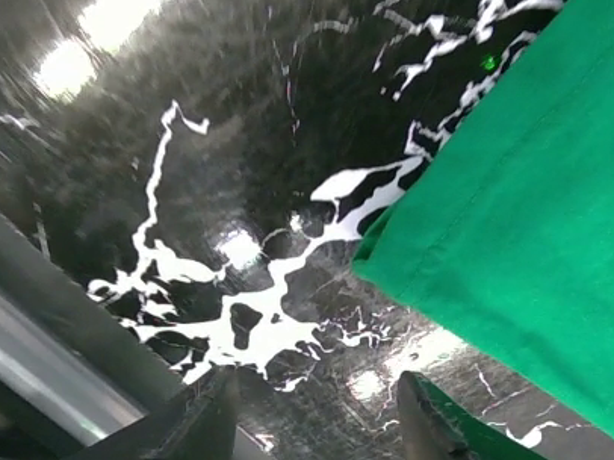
Figure out the distance from the fingertips to the green cloth @ (x=602, y=230). Reply in plain English.
=> The gap between the jaw tips and the green cloth @ (x=602, y=230) is about 0.088 m.
